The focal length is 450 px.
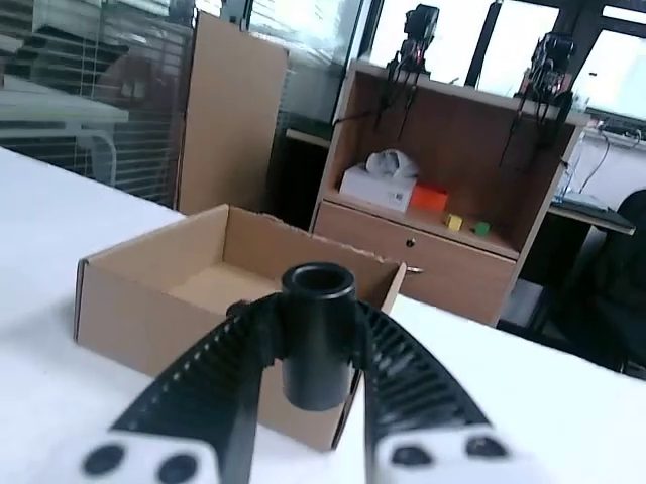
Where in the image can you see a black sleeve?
(318,323)

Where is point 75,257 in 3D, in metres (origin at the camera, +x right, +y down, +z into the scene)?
(-0.186, 0.011, 0.330)

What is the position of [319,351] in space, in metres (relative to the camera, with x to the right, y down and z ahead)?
(-0.003, 0.029, 0.120)

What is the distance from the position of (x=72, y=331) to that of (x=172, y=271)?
0.240 ft

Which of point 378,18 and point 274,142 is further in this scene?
point 378,18

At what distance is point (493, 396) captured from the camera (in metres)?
0.298

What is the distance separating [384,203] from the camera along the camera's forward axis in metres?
1.175

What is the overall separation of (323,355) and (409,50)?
3.375 feet

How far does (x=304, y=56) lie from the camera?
174.4cm

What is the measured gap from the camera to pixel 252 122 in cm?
136.4

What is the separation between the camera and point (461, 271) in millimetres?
1096

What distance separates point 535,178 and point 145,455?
3.913 ft

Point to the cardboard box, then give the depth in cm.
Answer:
[142, 292], 22.0 cm

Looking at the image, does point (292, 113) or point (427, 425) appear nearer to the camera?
point (427, 425)

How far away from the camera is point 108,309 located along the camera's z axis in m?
0.227

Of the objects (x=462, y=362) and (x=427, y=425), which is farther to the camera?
(x=462, y=362)

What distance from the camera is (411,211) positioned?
1196mm

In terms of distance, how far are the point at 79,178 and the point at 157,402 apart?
0.478 meters

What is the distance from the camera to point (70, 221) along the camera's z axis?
0.384 meters
